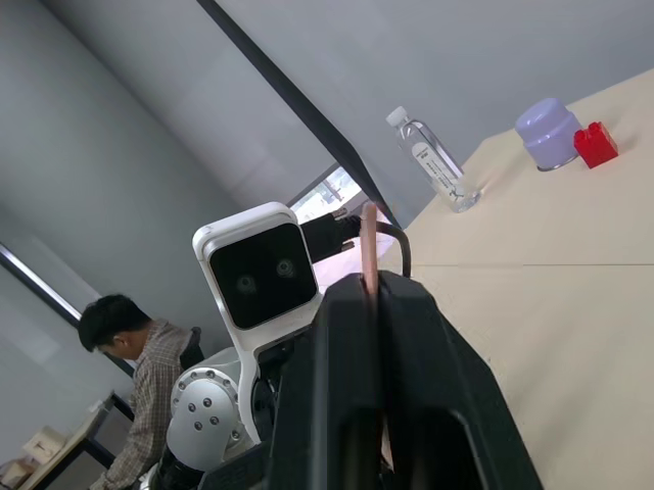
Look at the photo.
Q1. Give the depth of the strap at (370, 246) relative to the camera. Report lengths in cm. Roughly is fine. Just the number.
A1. 9

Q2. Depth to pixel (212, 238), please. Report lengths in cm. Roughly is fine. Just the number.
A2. 17

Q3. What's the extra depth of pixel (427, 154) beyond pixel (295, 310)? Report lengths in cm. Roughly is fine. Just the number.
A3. 44

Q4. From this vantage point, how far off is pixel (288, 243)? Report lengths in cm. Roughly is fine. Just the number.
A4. 18

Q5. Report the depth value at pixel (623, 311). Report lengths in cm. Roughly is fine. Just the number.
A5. 29

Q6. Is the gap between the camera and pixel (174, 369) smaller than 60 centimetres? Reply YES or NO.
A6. NO

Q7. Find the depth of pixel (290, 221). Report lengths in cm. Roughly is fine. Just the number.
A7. 17

